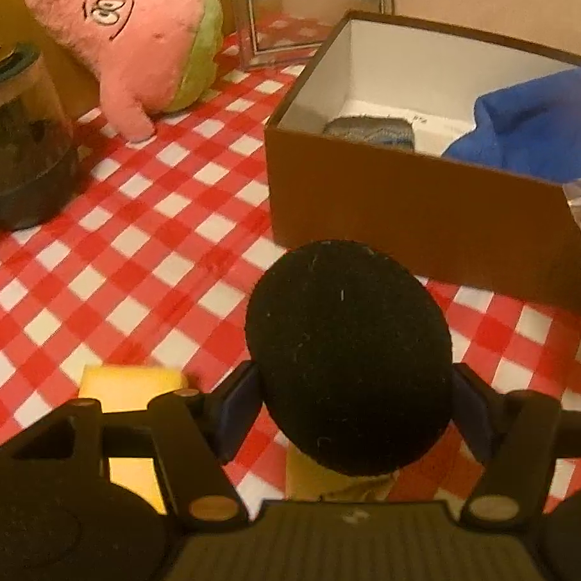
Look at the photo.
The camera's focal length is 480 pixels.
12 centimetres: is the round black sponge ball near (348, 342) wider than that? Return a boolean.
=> false
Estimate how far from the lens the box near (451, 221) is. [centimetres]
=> about 32.2 centimetres
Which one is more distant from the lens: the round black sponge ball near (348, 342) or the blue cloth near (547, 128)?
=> the blue cloth
